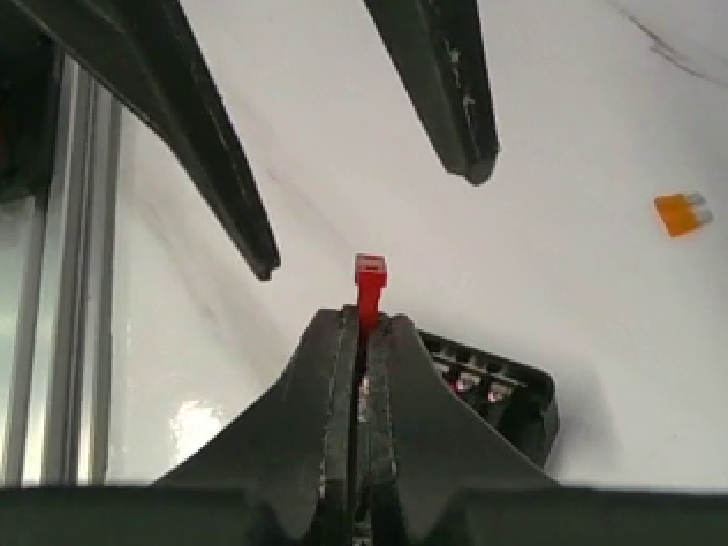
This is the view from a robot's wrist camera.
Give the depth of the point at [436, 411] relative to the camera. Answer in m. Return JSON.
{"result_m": 0.098}
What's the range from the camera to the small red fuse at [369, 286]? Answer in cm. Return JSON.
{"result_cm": 14.3}
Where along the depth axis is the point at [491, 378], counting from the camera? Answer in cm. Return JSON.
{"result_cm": 32.6}
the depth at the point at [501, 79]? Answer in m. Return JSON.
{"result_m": 0.436}
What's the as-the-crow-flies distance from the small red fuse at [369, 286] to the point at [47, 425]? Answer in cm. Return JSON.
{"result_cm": 29.3}
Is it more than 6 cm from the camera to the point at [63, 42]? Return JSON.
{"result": true}
